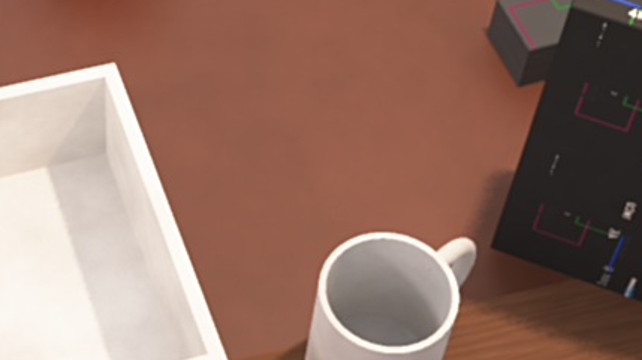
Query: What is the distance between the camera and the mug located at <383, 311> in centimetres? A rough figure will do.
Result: 87
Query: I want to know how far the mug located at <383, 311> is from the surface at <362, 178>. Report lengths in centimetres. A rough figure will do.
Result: 10
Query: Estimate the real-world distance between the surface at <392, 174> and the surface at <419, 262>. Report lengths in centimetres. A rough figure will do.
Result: 13
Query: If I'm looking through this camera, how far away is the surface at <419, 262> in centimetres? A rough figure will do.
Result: 82
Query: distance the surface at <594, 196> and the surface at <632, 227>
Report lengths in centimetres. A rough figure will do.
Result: 3
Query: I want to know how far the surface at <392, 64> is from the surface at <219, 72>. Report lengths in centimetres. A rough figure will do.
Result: 11
